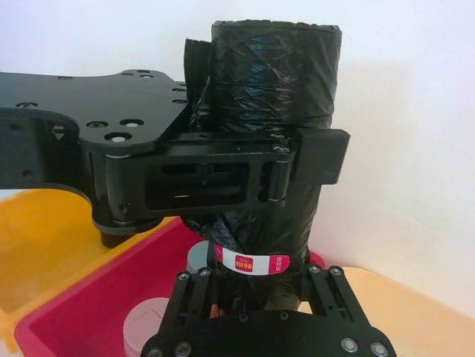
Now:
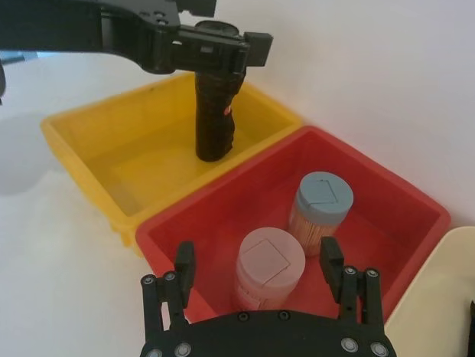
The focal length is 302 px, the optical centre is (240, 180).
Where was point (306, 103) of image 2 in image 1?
hidden
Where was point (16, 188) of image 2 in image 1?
out of view
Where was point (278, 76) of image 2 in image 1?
hidden
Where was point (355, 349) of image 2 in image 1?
on the gripper
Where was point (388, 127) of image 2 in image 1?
hidden
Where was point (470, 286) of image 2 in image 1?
hidden
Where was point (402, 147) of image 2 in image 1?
hidden
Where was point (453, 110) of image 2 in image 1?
hidden
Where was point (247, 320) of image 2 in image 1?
on the gripper
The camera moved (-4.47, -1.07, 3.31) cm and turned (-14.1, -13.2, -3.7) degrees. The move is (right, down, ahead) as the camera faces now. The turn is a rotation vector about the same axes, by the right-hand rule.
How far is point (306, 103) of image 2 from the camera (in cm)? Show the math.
Match in image 1: hidden, so can't triangulate
Depth by eye ≈ 39.9 cm
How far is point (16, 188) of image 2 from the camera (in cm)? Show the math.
Match in image 1: out of view, so can't triangulate
Depth by eye ≈ 37.0 cm
